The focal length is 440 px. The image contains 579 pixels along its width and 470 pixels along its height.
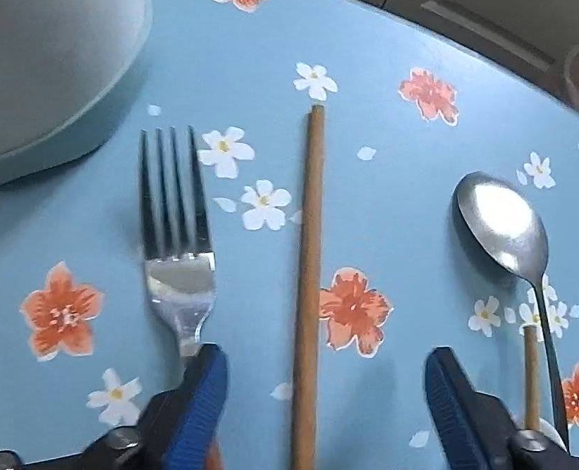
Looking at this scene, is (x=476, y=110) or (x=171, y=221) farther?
(x=476, y=110)

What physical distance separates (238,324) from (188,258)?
27mm

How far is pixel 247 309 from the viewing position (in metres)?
0.142

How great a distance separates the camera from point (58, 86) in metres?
0.108

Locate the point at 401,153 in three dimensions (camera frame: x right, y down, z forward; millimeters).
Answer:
(45, -33, 169)

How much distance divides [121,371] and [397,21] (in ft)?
0.632

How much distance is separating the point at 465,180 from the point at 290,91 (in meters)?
0.080

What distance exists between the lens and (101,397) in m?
0.125

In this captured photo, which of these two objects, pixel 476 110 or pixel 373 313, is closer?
pixel 373 313

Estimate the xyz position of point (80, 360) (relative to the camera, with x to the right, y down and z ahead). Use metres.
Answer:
(-0.069, 0.040, 0.127)

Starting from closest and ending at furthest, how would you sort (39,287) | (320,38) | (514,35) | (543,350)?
(39,287) < (543,350) < (320,38) < (514,35)

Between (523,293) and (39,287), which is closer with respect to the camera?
(39,287)

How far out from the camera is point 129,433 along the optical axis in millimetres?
78

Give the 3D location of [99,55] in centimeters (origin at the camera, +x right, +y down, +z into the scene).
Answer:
(-5.8, -5.4, 11.3)

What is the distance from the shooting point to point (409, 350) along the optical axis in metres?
0.147

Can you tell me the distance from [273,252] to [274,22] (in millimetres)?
104

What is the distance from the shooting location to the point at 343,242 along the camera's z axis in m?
0.154

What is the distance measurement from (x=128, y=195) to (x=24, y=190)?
4.2cm

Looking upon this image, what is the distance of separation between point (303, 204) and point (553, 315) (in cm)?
12.0

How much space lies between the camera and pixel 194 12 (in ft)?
0.561

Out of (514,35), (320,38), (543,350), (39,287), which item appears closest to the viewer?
(39,287)

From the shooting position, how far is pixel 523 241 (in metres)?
0.159

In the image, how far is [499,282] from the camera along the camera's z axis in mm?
162
